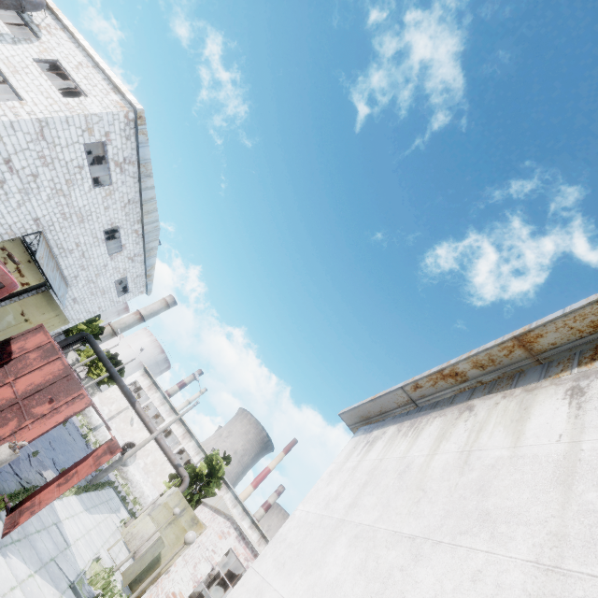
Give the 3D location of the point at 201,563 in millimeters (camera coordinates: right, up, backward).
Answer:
(-4294, -11649, -13148)

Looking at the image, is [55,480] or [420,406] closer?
[420,406]

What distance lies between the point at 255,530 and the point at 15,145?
162 ft

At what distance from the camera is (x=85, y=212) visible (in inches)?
702

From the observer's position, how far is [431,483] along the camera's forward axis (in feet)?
14.2

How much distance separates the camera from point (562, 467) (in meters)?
3.09

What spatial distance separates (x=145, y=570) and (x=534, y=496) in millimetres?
19464

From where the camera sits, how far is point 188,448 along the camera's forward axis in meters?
43.9

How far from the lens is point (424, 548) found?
3465 mm

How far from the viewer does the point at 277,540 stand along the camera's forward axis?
627cm

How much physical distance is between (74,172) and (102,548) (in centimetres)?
1912

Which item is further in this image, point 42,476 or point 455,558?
point 42,476

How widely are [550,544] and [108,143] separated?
20385mm

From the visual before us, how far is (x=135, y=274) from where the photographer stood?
26.1 meters

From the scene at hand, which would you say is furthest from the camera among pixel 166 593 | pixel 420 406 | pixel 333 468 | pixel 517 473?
pixel 166 593

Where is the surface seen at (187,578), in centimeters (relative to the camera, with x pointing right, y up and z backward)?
(-476, -1194, -1276)

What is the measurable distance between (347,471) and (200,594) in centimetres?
2429

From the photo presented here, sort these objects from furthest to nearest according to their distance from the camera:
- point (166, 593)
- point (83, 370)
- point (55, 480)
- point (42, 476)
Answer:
point (83, 370)
point (42, 476)
point (166, 593)
point (55, 480)

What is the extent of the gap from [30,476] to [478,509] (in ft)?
54.0

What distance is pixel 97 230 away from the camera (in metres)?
19.5

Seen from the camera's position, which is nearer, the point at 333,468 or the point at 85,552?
the point at 333,468

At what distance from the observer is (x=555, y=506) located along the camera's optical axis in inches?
110

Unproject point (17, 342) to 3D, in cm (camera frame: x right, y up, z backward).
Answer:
(-1086, -168, -1153)
